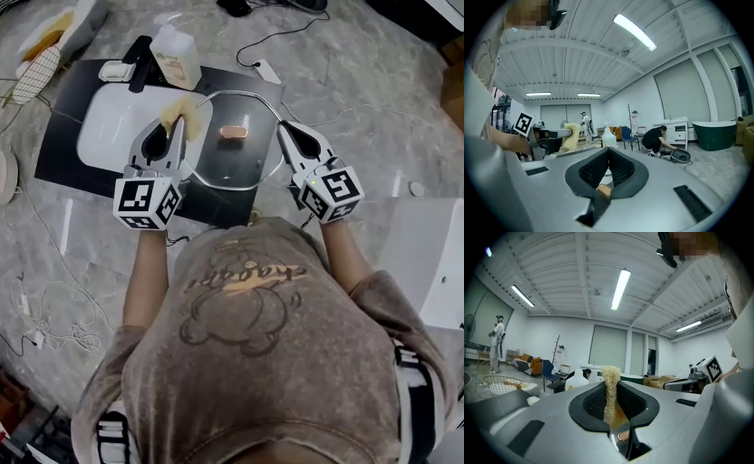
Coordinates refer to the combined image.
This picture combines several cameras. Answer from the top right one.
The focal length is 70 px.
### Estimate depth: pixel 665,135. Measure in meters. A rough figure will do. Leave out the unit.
1.61

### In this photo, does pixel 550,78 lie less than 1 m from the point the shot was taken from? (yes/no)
no

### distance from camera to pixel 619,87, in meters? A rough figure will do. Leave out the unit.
3.57

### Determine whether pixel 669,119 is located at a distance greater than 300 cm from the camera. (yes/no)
no

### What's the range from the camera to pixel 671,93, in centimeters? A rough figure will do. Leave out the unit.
184

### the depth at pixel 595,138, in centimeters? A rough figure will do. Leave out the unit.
465

